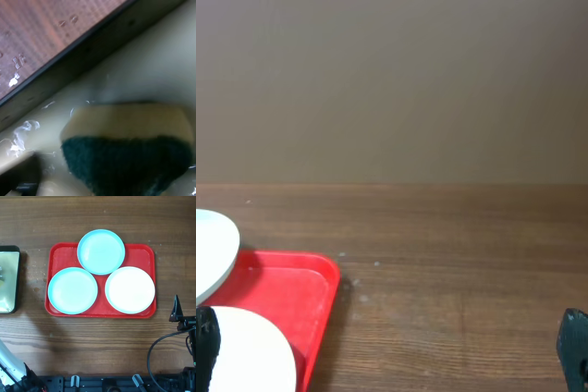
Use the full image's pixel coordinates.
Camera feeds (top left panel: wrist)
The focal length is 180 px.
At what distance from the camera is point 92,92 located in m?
0.085

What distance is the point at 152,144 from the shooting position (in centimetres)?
6.5

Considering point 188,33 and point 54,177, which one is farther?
point 54,177

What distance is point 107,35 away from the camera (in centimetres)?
7.9

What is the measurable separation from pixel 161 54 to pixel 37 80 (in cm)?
6.1

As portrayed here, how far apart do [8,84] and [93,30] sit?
51 mm

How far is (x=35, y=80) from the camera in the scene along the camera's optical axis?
0.092 m

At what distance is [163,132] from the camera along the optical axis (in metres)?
0.067

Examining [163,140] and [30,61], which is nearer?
[163,140]

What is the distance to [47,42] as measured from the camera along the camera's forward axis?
87 mm

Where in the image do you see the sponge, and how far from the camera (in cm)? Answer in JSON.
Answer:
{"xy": [128, 138], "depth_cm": 6.7}

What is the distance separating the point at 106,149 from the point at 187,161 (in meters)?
0.032

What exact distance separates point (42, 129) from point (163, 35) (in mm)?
74

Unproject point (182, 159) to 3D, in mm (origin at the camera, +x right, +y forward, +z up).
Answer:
(33, 64, -24)

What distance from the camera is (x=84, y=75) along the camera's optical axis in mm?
84

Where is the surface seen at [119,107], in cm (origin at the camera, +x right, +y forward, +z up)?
(1.0, 8.3, -0.5)

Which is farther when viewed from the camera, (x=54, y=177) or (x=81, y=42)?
(x=54, y=177)

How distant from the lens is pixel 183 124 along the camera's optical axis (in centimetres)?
7.2
